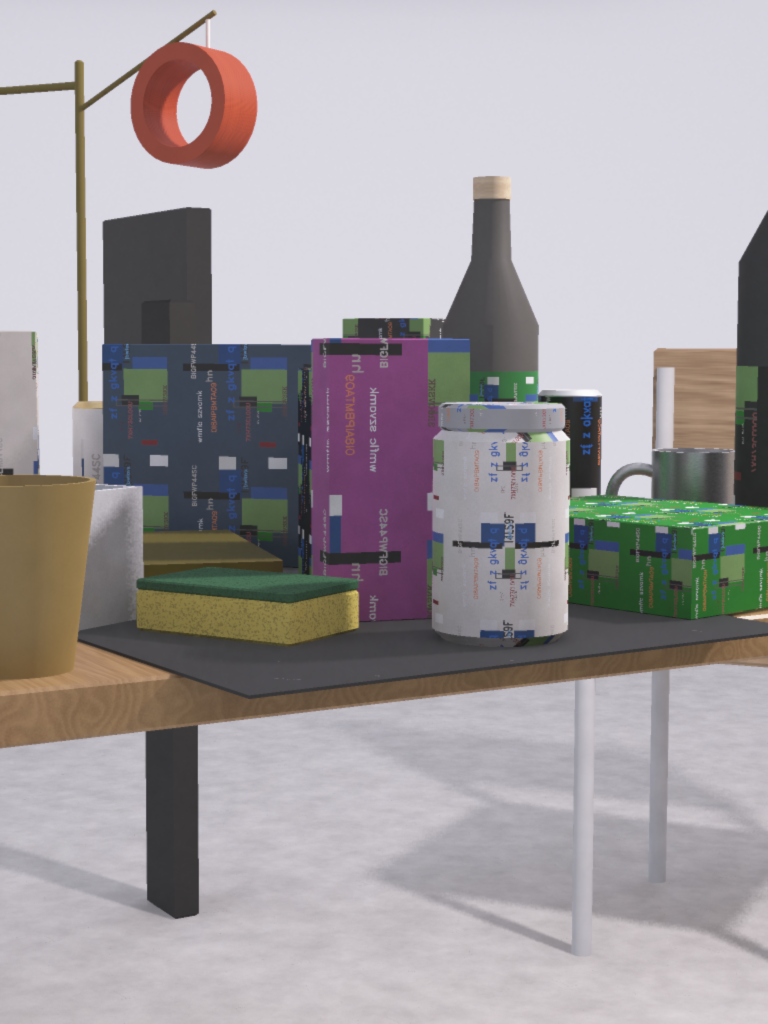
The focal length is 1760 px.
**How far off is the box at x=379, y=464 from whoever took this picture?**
I'd estimate 1061 millimetres.

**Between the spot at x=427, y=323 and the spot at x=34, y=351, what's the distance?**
Straight line: 327 millimetres.

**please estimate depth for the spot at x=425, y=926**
I'd estimate 2596 millimetres.

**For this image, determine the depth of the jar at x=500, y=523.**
Maybe 966 millimetres.

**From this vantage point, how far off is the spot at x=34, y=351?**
The spot at x=34, y=351 sits about 1353 millimetres away.

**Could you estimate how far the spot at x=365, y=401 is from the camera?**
About 1055 millimetres.

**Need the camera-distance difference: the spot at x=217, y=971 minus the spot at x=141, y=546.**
Roughly 1330 millimetres farther from the camera.

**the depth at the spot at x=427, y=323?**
About 1467 millimetres.

